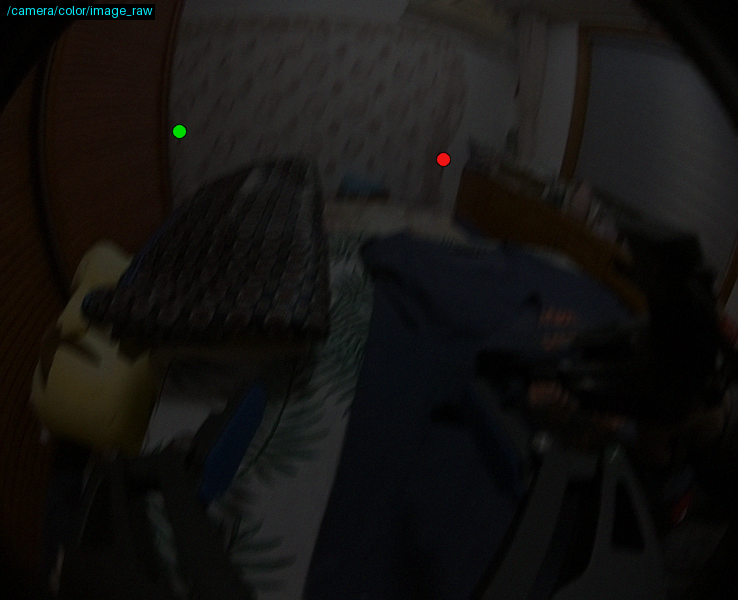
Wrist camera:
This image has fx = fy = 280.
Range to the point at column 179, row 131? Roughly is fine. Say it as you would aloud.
one hundred forty-two centimetres
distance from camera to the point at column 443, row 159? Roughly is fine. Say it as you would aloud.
two hundred two centimetres
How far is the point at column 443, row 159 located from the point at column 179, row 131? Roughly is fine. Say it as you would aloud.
two hundred five centimetres
